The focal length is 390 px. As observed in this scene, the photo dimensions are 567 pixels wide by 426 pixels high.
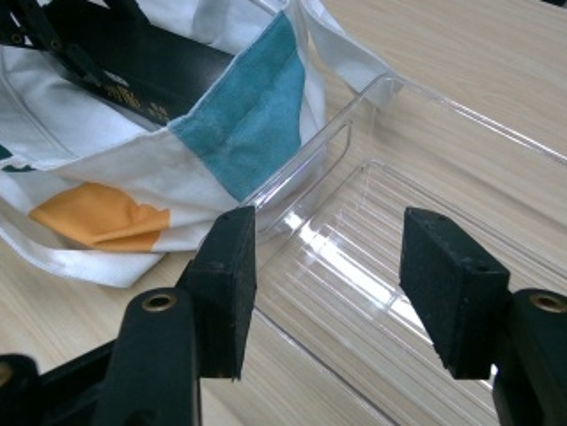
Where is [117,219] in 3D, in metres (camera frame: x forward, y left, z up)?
(0.243, 0.103, -0.004)

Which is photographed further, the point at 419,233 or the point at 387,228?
the point at 387,228

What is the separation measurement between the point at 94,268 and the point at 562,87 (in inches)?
15.24

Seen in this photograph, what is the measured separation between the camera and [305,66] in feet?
0.733

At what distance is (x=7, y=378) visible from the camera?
0.187 feet

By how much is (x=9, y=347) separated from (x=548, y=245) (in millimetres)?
339

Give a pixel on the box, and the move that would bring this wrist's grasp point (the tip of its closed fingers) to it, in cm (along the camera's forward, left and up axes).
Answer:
[142,61], offset (16.0, 11.1, 11.3)

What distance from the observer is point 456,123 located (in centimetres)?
30.5

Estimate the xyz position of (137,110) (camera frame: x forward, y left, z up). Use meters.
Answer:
(0.293, 0.110, 0.077)

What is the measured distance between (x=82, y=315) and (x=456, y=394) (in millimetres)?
221

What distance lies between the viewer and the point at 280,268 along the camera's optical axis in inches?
9.69

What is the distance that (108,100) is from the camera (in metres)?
0.310

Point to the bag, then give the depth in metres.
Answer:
(100, 151), 0.195 metres

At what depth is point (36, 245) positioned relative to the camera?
231 millimetres

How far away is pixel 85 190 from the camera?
0.259 meters

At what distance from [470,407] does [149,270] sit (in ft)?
0.664

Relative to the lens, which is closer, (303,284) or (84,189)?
(303,284)

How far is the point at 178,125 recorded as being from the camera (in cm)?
17.3

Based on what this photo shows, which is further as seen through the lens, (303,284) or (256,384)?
(303,284)
